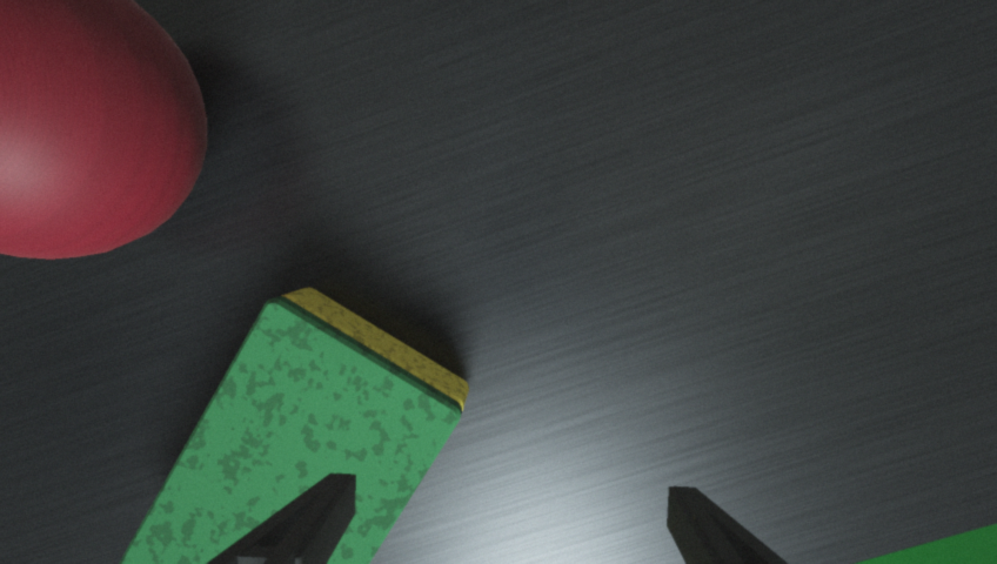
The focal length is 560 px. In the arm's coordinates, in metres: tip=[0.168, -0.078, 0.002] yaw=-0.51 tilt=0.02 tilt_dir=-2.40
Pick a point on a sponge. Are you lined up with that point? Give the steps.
Sponge: at (301, 430)
Going straight down, the gripper lands at: (514, 403)
Error right in the image ≈ -0.054 m
Error up in the image ≈ 0.000 m
Image right, in the arm's axes = (cos(yaw), sin(yaw)) = (cos(-0.51), sin(-0.51)) = (0.873, -0.488)
Image up, in the arm's axes = (-sin(yaw), cos(yaw)) = (0.488, 0.873)
Move = error right * image right + error up * image up = -0.054 * (0.873, -0.488) + 0.000 * (0.488, 0.873) = (-0.047, 0.026) m
New position = tip + move = (0.168, -0.078) + (-0.047, 0.026) = (0.121, -0.052) m
Distance to move = sqrt((-0.047)^2 + 0.026^2) = 0.054 m
Lined up (within 0.02 m)? 0.054 >= 0.02, so no
